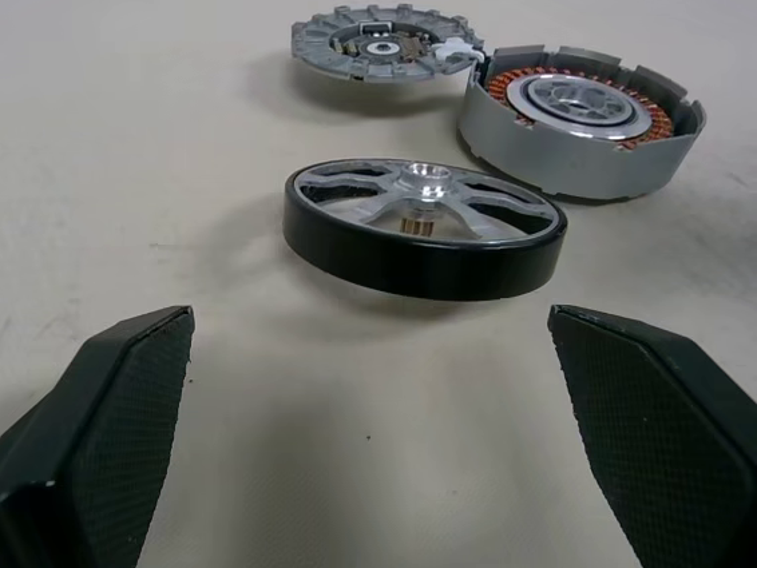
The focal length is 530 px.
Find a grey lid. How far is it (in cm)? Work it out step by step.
Position in the image: (401, 43)
Opposite edges: (292, 43), (482, 43)
Size in pixels = 482 − 292 = 190 px
Physical size ≈ 8.7 cm
Depth = focal length × physical size / size in pixels = 530 × 8.7 / 190 = 24.3 cm
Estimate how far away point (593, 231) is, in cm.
18.9
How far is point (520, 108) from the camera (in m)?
0.21
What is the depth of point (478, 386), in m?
0.14
